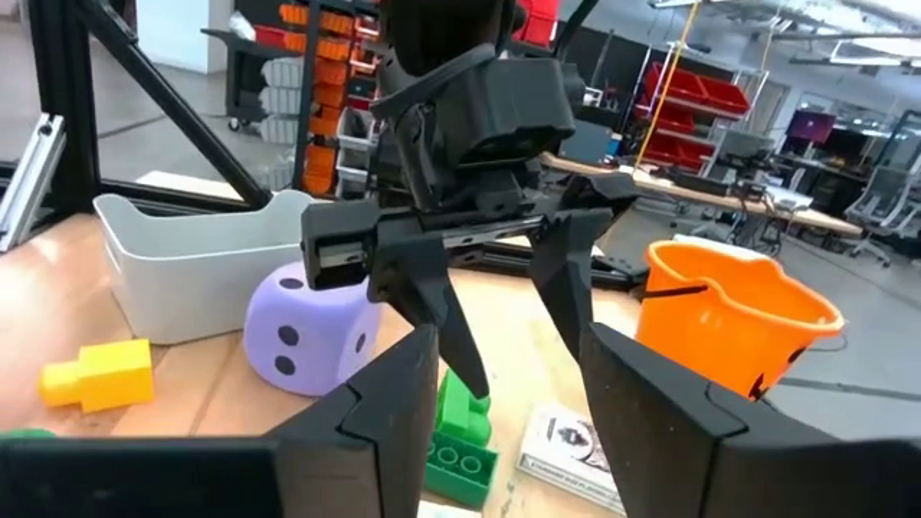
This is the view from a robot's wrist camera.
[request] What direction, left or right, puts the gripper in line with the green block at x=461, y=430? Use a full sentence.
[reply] From the hand's current position, the green block at x=461, y=430 is to the left.
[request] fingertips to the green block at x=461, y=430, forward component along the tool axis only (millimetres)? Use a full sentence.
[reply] Along where the gripper points, the separation between its tips and the green block at x=461, y=430 is 162mm.
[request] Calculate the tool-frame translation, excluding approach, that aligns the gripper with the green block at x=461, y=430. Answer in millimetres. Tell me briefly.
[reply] Shift 12mm left and 165mm down.
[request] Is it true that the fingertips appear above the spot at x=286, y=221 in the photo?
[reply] No.
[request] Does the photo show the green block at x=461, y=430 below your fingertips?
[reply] Yes.
